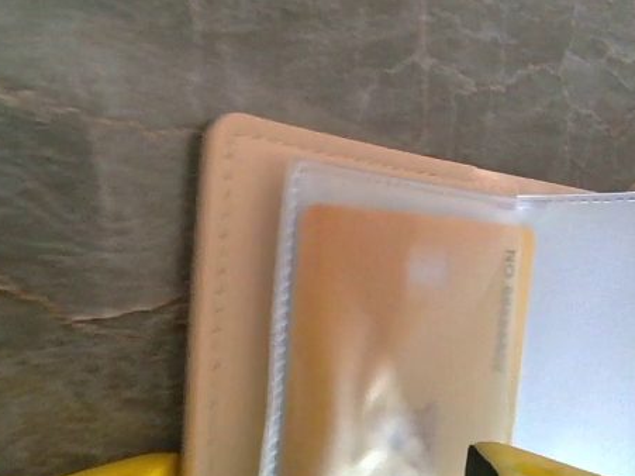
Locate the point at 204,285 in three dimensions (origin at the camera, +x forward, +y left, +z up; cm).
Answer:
(9.0, 1.8, -0.8)

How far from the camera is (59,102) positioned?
80mm

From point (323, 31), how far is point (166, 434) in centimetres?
7.5

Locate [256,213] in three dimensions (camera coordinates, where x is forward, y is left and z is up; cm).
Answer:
(9.3, 1.0, 0.4)

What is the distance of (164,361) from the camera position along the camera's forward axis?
9.0 cm

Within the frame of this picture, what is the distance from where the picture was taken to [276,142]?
95 mm

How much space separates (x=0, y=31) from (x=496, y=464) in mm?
92

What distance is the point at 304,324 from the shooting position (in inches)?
3.75

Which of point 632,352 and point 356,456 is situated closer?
point 356,456

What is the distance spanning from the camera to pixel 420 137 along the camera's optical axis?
4.41 inches

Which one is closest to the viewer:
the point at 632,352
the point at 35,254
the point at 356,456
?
the point at 35,254

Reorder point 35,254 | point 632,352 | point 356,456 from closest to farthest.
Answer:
point 35,254
point 356,456
point 632,352

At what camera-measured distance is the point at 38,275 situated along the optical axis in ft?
0.261

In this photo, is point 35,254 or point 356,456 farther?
point 356,456

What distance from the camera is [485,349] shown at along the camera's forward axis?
11.8 centimetres

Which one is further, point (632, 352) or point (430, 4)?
point (632, 352)

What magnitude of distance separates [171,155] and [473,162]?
0.212 ft

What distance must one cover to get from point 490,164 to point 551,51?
31mm

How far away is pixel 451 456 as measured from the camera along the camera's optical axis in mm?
114

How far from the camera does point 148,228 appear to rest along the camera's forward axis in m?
0.087

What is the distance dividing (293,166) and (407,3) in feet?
0.135

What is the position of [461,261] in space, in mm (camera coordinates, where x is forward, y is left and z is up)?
(112, -29, -5)
